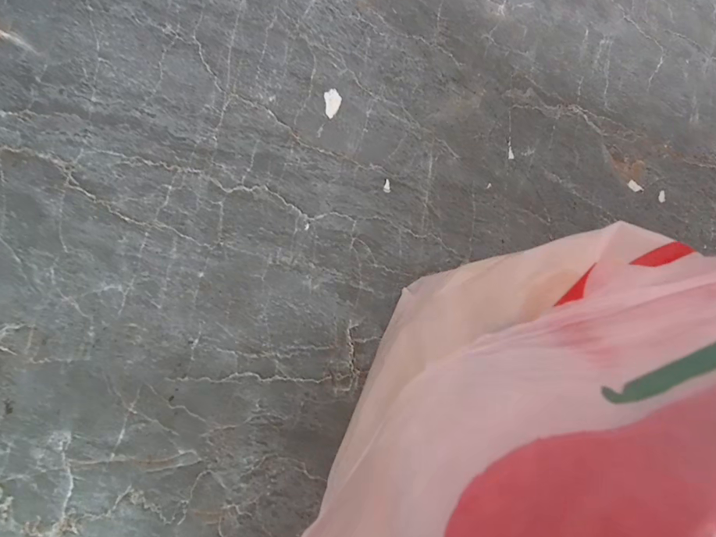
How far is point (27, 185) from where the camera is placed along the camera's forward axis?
16.7 cm

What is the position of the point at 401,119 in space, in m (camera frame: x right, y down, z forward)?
(0.017, -0.051, 0.196)

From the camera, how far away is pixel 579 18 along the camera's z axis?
224 millimetres

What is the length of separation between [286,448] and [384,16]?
151 millimetres

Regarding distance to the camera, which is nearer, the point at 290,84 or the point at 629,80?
the point at 290,84

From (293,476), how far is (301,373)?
0.098 feet

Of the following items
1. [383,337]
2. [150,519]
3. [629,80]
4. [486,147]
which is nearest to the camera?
[150,519]

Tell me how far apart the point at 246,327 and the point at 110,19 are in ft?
0.339

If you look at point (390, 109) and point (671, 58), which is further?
point (671, 58)

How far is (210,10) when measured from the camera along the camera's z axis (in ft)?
0.624

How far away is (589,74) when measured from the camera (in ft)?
0.719

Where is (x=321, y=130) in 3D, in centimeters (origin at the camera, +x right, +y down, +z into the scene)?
(-1.2, -4.5, 18.9)

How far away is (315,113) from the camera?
19.0cm

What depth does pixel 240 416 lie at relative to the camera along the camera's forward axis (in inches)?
6.44

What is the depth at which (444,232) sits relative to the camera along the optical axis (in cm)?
19.0

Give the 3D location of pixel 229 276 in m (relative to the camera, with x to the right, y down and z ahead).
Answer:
(-0.040, 0.003, 0.172)

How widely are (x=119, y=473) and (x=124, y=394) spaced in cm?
2.1

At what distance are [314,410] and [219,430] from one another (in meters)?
0.029

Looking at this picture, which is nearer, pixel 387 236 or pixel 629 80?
pixel 387 236

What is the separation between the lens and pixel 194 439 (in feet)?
0.524

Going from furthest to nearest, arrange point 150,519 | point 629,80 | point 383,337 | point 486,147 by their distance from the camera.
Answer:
point 629,80 > point 486,147 > point 383,337 > point 150,519

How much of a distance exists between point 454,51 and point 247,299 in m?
0.120

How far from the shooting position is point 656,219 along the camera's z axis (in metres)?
0.211
